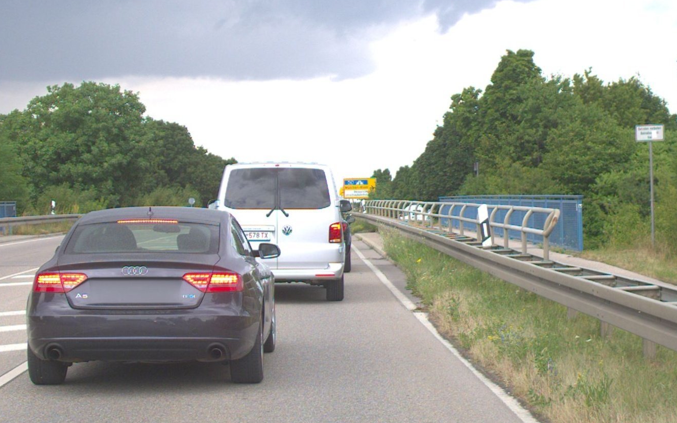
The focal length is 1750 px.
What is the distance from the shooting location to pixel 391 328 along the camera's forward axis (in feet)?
64.5

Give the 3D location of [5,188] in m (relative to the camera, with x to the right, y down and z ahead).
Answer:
(-12.66, -0.86, 66.54)

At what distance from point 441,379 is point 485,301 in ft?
18.5

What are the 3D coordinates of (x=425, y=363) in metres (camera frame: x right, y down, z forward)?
(0.77, 1.34, 15.54)

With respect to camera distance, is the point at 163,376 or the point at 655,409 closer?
the point at 655,409

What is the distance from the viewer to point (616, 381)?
474 inches

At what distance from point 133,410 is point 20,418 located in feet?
2.61

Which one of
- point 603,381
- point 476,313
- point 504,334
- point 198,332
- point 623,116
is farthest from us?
point 623,116

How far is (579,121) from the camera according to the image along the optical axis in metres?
71.6

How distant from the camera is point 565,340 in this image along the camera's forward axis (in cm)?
1454

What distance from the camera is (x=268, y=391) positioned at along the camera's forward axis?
43.7ft

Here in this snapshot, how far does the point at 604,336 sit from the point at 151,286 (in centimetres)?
473

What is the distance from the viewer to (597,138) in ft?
232

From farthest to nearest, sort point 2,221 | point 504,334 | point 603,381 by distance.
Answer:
point 2,221 → point 504,334 → point 603,381

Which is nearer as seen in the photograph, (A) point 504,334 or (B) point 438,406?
(B) point 438,406

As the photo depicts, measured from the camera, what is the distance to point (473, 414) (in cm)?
1193

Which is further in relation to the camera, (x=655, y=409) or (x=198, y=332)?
(x=198, y=332)

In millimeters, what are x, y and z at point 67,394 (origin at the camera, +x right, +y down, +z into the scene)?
(-2056, 1377, 13273)

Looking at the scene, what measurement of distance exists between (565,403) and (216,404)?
2.60 meters

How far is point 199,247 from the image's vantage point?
43.4 ft

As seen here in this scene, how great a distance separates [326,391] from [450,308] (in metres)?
8.52

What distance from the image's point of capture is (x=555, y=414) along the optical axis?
11.6m

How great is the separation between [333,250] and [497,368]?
9.26 m
